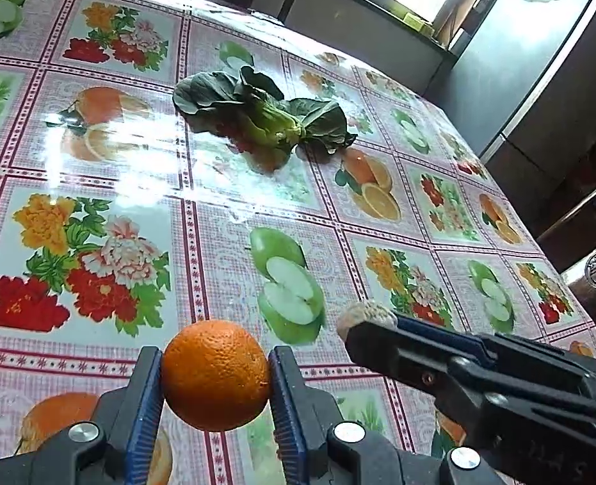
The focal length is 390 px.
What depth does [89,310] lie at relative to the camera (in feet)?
0.553

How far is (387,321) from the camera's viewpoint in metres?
0.164

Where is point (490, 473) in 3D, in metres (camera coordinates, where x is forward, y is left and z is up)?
(0.066, -0.043, -0.046)

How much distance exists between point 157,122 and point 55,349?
0.649ft

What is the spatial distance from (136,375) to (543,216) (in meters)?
1.957

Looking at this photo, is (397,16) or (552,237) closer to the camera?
(552,237)

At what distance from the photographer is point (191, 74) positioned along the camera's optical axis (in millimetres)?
335

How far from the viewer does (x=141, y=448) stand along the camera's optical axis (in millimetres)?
74

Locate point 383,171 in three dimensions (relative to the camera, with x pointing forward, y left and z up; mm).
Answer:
(410, -92, 75)

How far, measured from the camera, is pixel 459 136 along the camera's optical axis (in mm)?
630

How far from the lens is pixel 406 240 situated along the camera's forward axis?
1.189 ft

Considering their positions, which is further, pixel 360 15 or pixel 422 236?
pixel 360 15

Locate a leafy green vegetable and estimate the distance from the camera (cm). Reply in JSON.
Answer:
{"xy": [267, 115], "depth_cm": 32.1}

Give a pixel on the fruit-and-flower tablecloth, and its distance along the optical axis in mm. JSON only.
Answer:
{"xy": [107, 143], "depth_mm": 245}

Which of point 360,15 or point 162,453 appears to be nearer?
point 162,453

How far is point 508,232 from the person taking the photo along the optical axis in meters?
0.495

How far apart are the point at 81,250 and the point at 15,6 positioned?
272mm

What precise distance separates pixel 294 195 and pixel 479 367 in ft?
0.712

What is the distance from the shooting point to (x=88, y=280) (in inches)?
7.00
